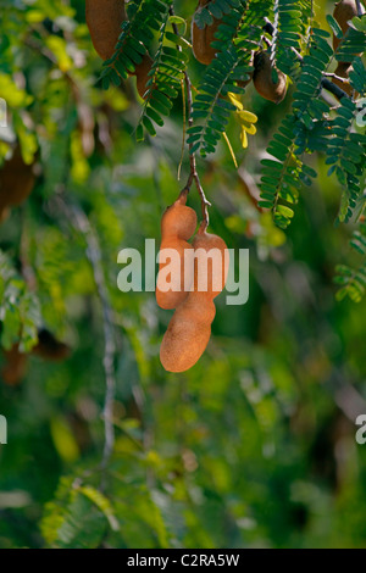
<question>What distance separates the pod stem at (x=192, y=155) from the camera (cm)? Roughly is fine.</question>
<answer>81 centimetres.</answer>
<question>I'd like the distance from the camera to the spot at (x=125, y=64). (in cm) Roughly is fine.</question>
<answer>Roughly 83 centimetres from the viewpoint.</answer>
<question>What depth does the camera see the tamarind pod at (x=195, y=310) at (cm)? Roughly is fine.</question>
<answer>Estimated at 78 centimetres.</answer>
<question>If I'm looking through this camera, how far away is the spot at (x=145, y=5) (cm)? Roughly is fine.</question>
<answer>That's 83 centimetres.</answer>
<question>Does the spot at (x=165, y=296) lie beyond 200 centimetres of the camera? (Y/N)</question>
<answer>N</answer>
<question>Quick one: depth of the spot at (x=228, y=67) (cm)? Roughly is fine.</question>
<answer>81 centimetres, roughly.</answer>
